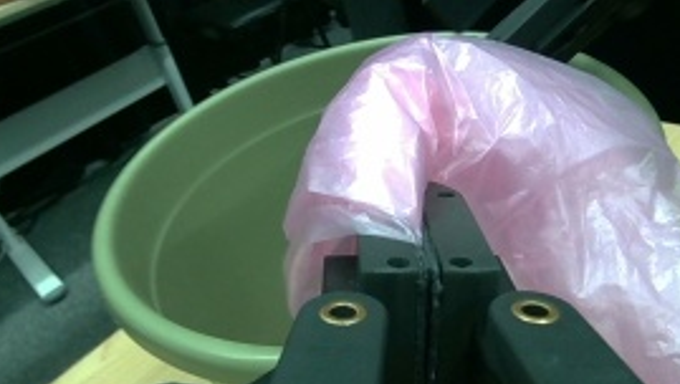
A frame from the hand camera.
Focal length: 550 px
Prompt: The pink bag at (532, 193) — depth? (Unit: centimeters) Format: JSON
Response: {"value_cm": 12.0}

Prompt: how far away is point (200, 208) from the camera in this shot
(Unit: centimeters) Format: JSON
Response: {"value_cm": 28.0}

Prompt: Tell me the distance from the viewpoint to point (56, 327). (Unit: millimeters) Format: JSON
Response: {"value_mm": 1483}

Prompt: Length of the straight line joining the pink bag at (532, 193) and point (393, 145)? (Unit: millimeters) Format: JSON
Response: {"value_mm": 35}

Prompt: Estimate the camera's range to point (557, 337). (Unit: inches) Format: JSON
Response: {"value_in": 2.6}

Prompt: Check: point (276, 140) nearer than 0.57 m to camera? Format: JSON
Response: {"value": true}

